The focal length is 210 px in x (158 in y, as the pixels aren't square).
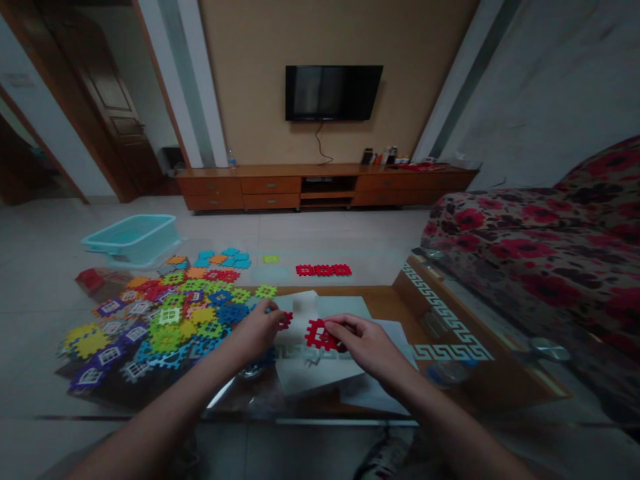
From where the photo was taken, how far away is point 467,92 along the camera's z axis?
1.77m

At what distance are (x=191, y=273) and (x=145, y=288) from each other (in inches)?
4.95

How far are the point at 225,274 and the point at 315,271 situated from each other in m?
0.27

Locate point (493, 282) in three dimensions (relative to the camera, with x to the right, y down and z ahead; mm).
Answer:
(717, 238, 1039)

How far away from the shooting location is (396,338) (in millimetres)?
801

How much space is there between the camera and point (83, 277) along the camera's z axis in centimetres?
87.1

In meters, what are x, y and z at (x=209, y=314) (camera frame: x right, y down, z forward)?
(-0.257, 0.229, 0.441)

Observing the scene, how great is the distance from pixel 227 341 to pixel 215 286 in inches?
10.81

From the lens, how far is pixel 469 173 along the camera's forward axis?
2.07 meters

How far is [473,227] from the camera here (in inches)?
43.17

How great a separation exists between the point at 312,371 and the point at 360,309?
0.876ft

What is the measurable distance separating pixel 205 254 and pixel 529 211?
1.39 m

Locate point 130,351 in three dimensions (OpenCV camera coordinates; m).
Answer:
(-0.379, 0.299, 0.351)

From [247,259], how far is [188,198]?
144.1 cm

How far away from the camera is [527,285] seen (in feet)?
2.97

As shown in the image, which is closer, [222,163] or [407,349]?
[407,349]

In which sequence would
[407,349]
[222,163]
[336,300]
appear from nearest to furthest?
1. [336,300]
2. [407,349]
3. [222,163]

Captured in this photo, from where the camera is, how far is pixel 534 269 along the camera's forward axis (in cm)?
90.0

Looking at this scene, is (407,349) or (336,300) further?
(407,349)

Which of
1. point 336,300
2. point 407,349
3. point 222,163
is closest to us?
point 336,300

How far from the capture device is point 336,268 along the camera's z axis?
0.65 meters

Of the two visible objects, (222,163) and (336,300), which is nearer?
(336,300)

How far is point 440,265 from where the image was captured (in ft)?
4.67
